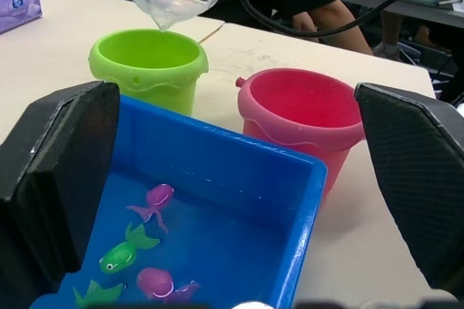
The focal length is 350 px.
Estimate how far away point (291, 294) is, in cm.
15.6
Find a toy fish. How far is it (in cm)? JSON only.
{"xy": [122, 255], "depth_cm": 22.4}
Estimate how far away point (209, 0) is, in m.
0.31
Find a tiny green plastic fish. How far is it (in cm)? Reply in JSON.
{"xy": [96, 295], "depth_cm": 20.2}
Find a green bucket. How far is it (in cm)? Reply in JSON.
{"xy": [150, 62], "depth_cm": 37.8}
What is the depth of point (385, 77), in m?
0.55
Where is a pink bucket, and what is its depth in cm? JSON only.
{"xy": [304, 111], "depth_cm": 33.2}
